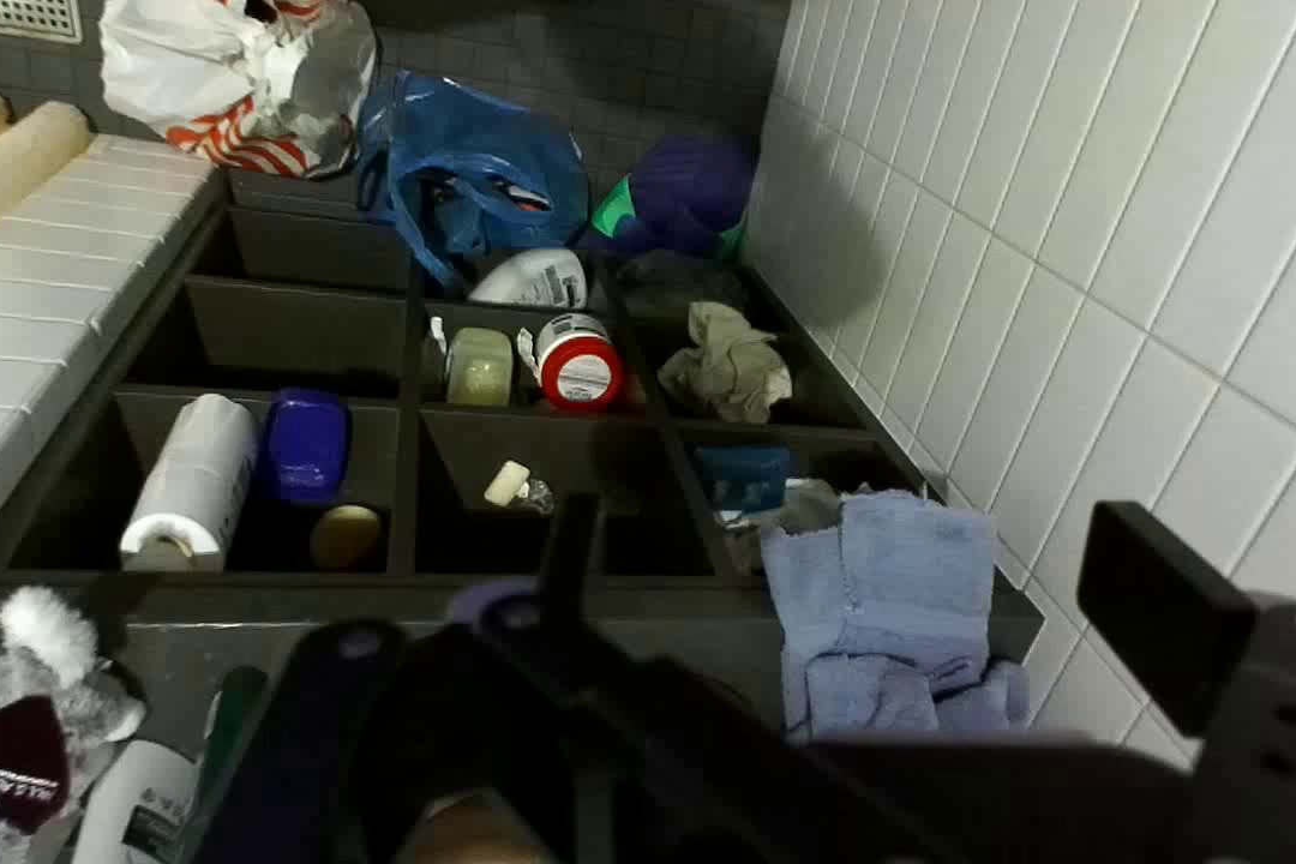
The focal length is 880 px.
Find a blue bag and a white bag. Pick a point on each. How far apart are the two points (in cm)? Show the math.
Blue bag: at (473, 160), depth ≈ 108.8 cm
White bag: at (217, 112), depth ≈ 108.3 cm
Offset in the image plane ≈ 31.8 cm
Depth offset = 108.8 − 108.3 = 0.5 cm
Straight-line distance = √(offset in the image plane² + depth offset²) = √(31.8² + 0.5²) = 31.8 cm
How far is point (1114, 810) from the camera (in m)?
0.09
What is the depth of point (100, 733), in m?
0.51
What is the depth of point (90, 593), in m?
0.55
